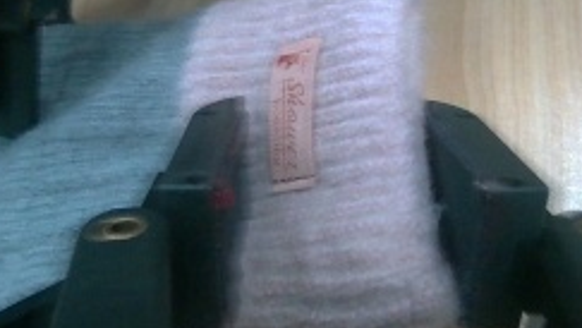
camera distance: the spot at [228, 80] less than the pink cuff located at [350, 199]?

nope

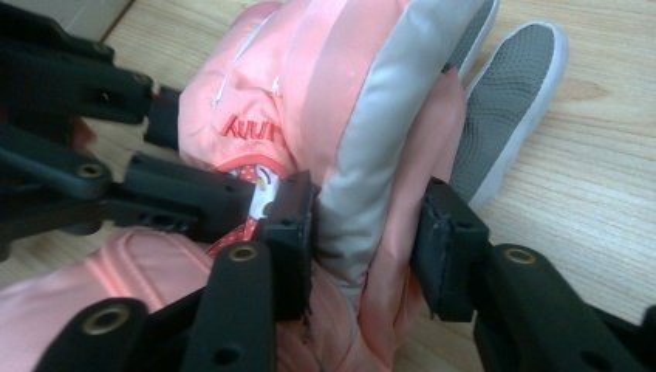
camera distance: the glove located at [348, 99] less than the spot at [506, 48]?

yep

